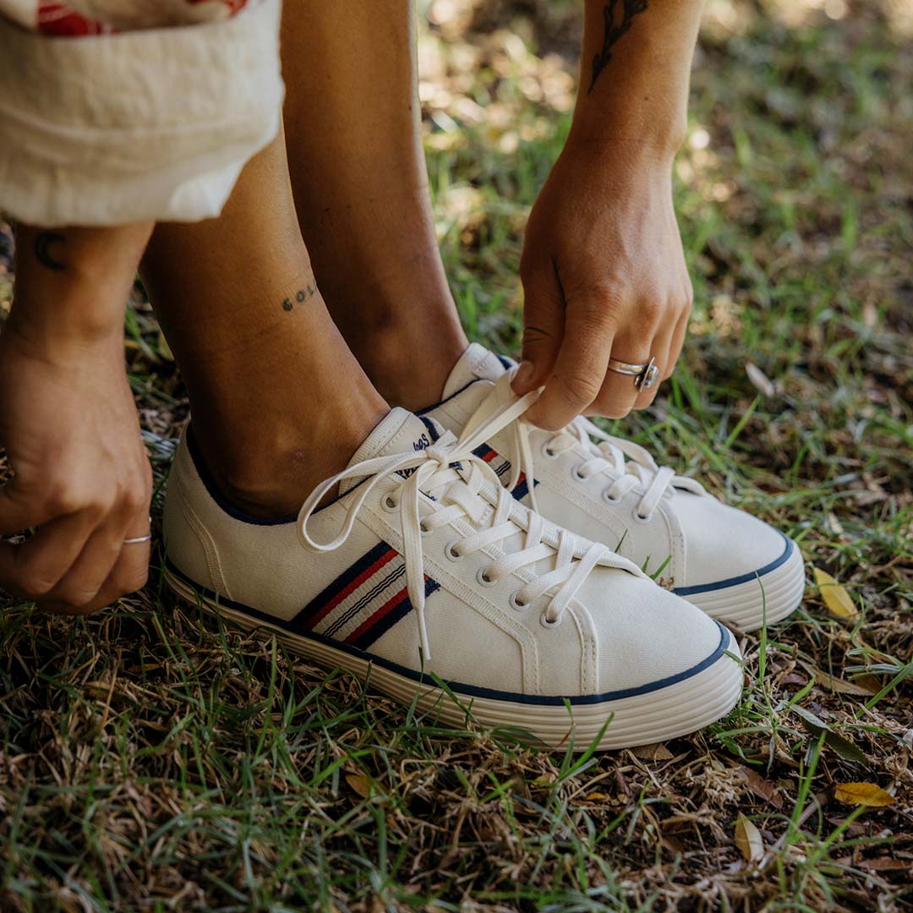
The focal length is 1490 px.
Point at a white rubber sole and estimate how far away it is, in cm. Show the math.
Pixel: (531, 716)
Edges: (166, 579), (722, 716)
Span in pixels = √((722 − 166)² + (716 − 579)²) = 573 px
Physical span ≈ 25.5 cm
Distance = focal length × physical span ÷ span in pixels = 1490 × 25.5 ÷ 573 = 66.3 cm
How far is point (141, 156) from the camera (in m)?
0.511
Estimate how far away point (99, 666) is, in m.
0.653
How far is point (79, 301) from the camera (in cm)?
54.2
